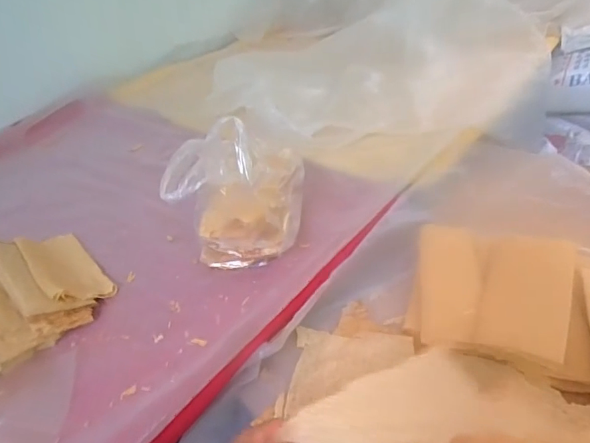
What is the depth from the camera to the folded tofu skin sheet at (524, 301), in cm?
75.5
